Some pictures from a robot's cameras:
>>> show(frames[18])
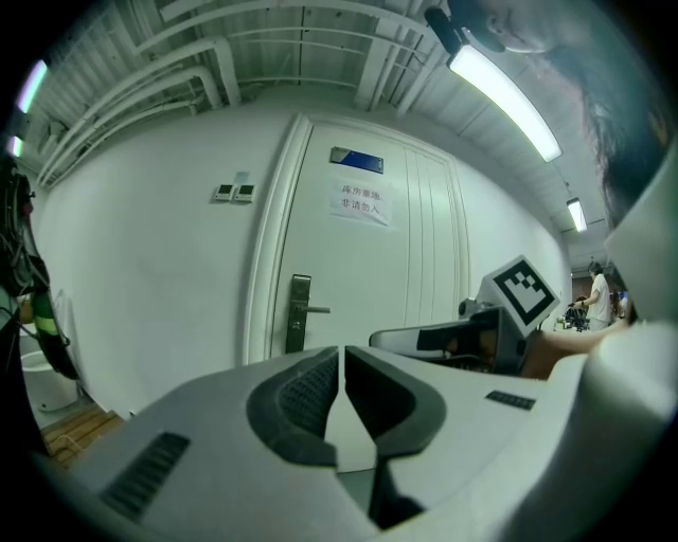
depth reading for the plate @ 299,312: 60.7 centimetres
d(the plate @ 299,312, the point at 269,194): 51.6 centimetres
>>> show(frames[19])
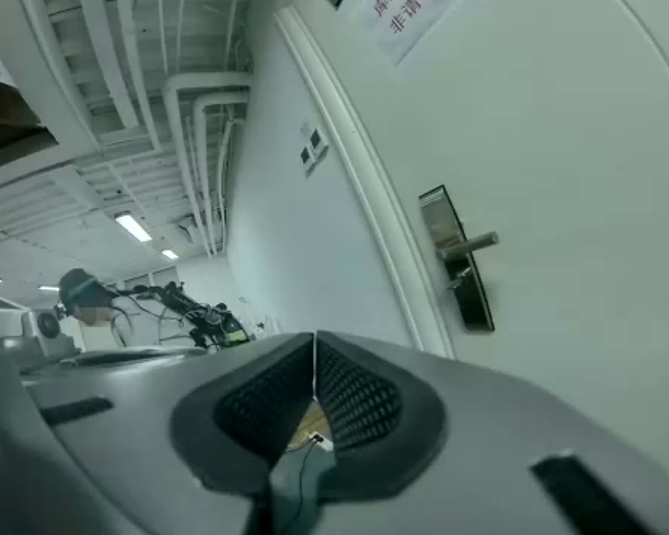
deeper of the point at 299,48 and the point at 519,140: the point at 299,48
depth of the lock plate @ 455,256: 47.1 centimetres
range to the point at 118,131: 91.1 centimetres
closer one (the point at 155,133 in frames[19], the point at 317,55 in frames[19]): the point at 317,55 in frames[19]
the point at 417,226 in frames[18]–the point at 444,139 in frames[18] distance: 86.2 centimetres
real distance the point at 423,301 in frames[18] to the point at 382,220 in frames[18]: 42.4 centimetres
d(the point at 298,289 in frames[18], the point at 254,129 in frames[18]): 89.6 centimetres
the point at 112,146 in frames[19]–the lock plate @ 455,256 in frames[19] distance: 208.0 centimetres
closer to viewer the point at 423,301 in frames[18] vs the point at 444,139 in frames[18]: the point at 423,301 in frames[18]
